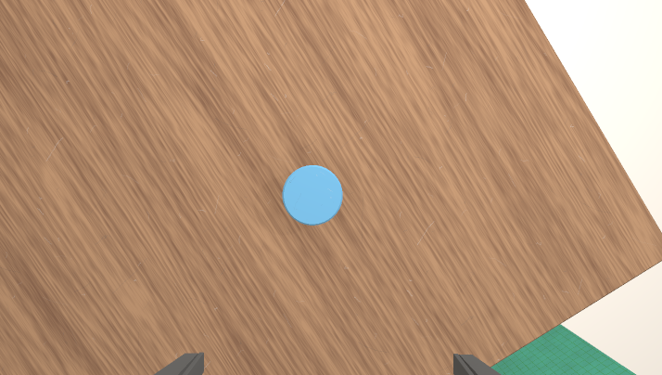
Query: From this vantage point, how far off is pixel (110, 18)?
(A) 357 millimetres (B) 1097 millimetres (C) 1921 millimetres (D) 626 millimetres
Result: (A)
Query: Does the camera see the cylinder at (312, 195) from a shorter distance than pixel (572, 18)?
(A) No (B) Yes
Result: (B)
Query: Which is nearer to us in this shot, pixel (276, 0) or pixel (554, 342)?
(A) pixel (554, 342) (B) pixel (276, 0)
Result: (B)
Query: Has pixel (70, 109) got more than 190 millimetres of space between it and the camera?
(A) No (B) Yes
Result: (B)
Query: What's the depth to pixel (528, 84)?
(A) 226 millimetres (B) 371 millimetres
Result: (B)
